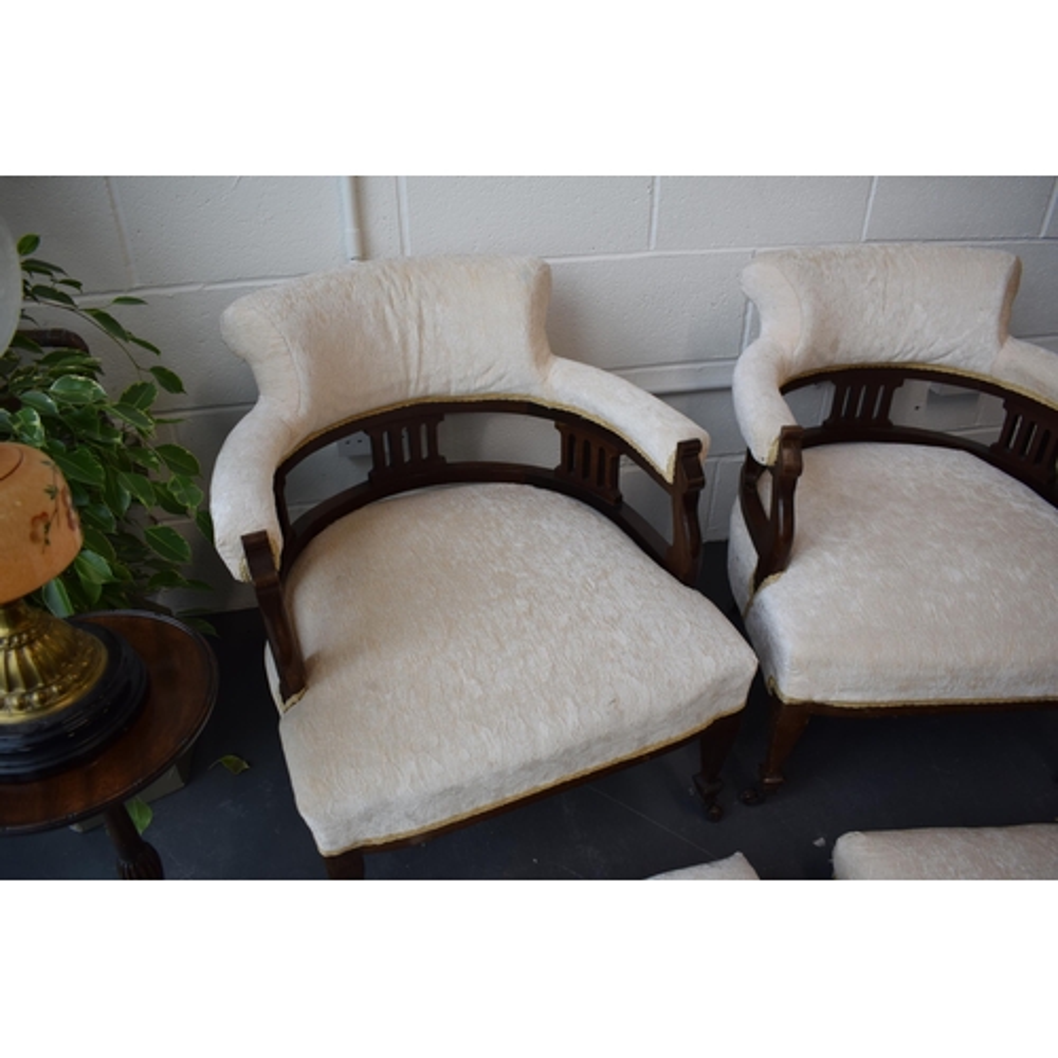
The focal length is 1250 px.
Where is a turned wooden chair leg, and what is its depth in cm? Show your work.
Pixel: (777, 748)
Edges: (758, 803), (794, 705)
Span in pixels = √((794 − 758)² + (803 − 705)²) = 104 px
True span ≈ 13.3 cm
Distance from the camera = focal length × true span / span in pixels = 1250 × 13.3 / 104 = 159.9 cm
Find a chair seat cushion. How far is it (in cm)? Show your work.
Pixel: (485, 659)
Edges: (274, 692), (718, 612)
Span in pixels = √((718 − 274)² + (692 − 612)²) = 451 px
True span ≈ 51.9 cm
Distance from the camera = focal length × true span / span in pixels = 1250 × 51.9 / 451 = 143.8 cm
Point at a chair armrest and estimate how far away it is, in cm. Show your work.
Pixel: (248, 487)
Edges: (233, 576), (263, 403)
Span in pixels = √((263 − 233)² + (576 − 403)²) = 176 px
True span ≈ 19.7 cm
Distance from the camera = focal length × true span / span in pixels = 1250 × 19.7 / 176 = 139.9 cm
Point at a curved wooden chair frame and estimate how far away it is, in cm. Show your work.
Pixel: (430, 468)
Edges: (244, 536), (701, 540)
Span in pixels = √((701 − 244)² + (540 − 536)²) = 457 px
True span ≈ 61.3 cm
Distance from the camera = focal length × true span / span in pixels = 1250 × 61.3 / 457 = 167.7 cm
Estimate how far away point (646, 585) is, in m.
1.527
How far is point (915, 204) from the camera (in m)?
1.904
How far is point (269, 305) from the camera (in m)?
1.519
